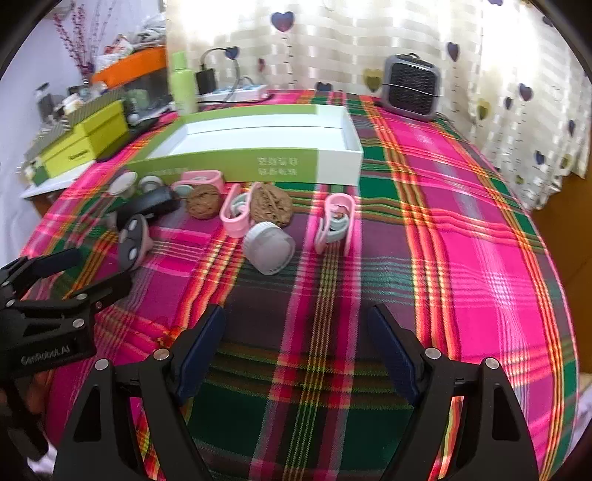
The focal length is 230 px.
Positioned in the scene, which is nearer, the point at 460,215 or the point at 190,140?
the point at 460,215

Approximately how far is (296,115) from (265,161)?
14.5 centimetres

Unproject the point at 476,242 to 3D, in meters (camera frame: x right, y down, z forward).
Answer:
(0.157, -0.005, 0.151)

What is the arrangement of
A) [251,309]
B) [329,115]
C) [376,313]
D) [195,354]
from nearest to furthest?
1. [195,354]
2. [376,313]
3. [251,309]
4. [329,115]

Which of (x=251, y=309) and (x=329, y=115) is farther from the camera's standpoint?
(x=329, y=115)

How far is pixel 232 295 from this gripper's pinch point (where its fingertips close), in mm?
39

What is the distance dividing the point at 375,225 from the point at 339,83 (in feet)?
1.751

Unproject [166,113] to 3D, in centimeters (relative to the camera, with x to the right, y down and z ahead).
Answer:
(-34.1, -36.0, 45.9)

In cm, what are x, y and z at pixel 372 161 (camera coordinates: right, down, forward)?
(8.6, -9.5, 22.7)

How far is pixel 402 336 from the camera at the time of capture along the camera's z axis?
7.9 cm

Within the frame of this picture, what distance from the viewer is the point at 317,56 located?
0.429 m

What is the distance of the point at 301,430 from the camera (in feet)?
0.266

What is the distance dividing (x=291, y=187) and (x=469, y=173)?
24.7 centimetres

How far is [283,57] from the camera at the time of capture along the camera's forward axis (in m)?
0.445

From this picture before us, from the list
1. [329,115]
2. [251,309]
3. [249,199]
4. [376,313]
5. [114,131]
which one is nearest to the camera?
[376,313]

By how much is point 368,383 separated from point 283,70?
67.1cm

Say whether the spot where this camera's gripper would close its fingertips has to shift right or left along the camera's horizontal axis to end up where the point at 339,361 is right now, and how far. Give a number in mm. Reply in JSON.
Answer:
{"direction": "right", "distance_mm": 22}

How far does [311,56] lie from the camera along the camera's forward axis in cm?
43.2

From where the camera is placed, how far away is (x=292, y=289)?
0.435 ft

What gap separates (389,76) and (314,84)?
239mm

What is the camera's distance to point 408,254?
0.145 metres

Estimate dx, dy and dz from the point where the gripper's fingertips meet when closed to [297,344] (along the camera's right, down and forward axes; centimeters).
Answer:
(0.1, 1.3, -1.8)

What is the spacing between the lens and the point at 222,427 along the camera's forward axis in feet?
0.264

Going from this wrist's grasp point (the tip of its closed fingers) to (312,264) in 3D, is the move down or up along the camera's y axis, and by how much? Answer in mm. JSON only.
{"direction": "up", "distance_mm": 26}

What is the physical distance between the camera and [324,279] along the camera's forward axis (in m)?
0.136

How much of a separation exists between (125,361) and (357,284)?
0.154 meters

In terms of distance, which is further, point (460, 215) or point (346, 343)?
point (460, 215)
